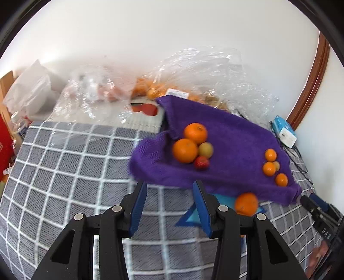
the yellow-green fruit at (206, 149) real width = 27 mm
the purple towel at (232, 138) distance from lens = 291 mm
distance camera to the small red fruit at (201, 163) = 197 mm
